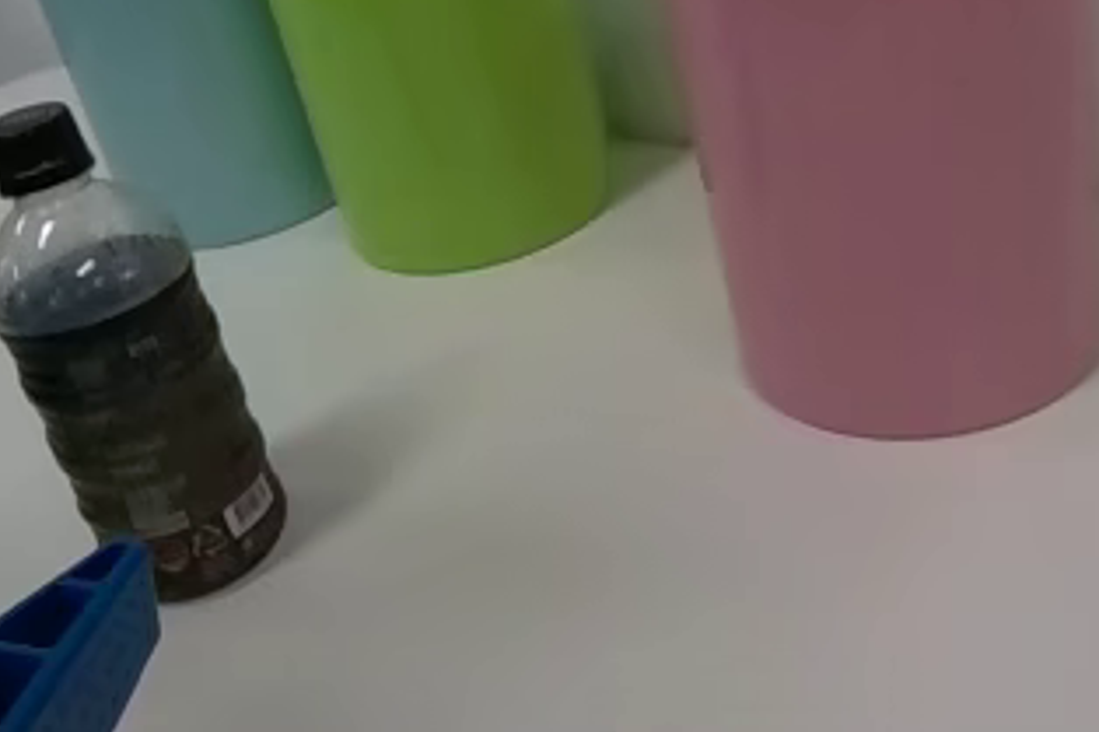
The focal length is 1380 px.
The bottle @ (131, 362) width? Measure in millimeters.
~66 millimetres.

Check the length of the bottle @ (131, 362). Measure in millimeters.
~187 millimetres.

